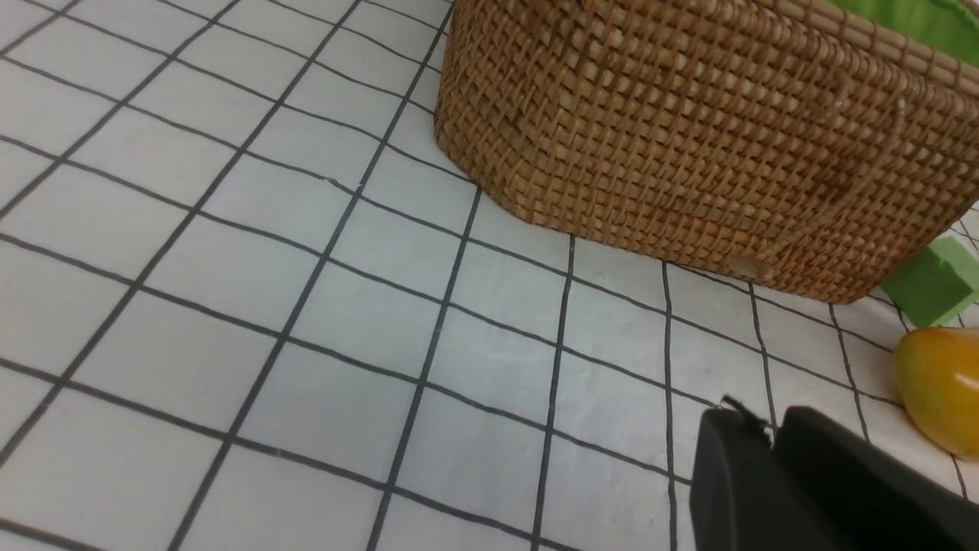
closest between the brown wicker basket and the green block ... the brown wicker basket
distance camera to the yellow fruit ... 11.8 inches
